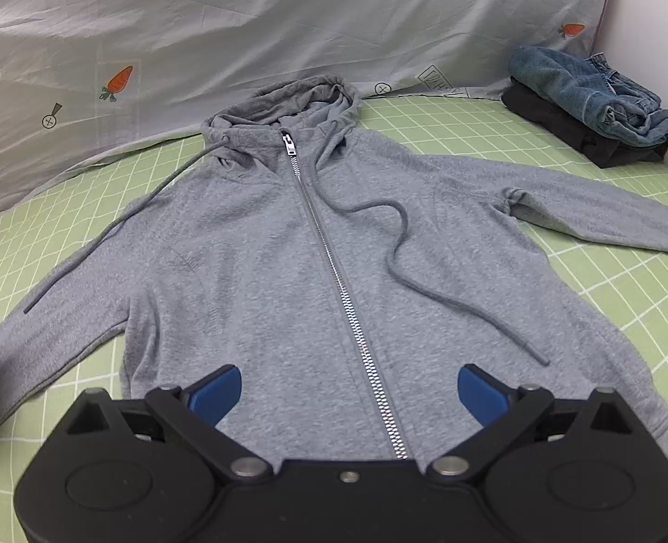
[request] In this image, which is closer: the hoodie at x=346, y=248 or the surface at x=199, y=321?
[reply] The surface at x=199, y=321.
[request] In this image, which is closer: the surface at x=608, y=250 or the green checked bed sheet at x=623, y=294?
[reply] The green checked bed sheet at x=623, y=294.
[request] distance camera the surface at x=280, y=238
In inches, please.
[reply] 11.2 in.
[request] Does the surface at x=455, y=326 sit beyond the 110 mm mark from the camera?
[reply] Yep.
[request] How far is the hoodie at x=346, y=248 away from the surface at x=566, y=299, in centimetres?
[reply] 18.0 cm.
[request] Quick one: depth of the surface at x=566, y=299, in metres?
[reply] 0.215 m.
